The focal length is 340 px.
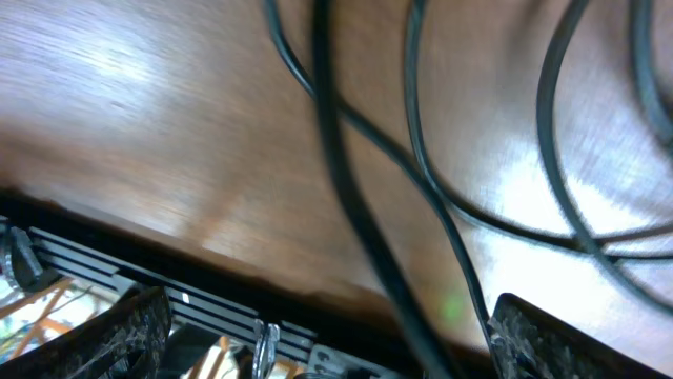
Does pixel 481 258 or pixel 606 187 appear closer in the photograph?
pixel 606 187

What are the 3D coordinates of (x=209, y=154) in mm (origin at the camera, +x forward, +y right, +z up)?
(208, -75, 20)

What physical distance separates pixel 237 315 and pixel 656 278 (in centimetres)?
26.6

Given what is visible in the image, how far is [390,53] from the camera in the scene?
0.477 ft

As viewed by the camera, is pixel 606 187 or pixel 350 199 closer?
pixel 606 187

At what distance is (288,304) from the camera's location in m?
0.269

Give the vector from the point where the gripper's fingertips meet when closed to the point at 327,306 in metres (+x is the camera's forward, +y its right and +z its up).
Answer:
(0.169, -0.005, -0.057)

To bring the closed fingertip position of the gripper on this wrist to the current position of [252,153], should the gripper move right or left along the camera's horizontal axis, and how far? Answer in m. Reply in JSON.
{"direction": "left", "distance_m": 0.047}

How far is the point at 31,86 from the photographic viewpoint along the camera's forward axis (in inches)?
8.55

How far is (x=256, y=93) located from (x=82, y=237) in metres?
0.224

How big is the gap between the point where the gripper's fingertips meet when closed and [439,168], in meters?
0.102

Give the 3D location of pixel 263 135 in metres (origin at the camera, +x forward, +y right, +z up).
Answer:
(0.189, -0.039, 0.029)

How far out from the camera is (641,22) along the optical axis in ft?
0.385

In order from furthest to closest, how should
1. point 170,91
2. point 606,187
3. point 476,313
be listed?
point 476,313 > point 170,91 > point 606,187

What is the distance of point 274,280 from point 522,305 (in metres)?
0.206

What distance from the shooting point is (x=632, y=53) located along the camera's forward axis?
122 mm

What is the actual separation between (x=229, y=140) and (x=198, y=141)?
0.023 m

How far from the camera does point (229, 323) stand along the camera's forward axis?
0.280m

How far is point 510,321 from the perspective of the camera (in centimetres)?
8.7

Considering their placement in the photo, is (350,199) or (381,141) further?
(350,199)

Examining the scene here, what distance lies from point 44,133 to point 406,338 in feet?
0.987

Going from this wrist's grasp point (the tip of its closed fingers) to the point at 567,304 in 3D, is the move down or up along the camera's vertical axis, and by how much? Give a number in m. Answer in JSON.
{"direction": "down", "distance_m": 0.034}

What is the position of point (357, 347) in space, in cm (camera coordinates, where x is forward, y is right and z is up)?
(24.7, 1.7, -11.6)

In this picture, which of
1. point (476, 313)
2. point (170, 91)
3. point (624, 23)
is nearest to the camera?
point (624, 23)

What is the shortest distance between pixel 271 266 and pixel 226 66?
0.146m

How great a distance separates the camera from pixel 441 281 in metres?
0.215

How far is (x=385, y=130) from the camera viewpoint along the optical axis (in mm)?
166
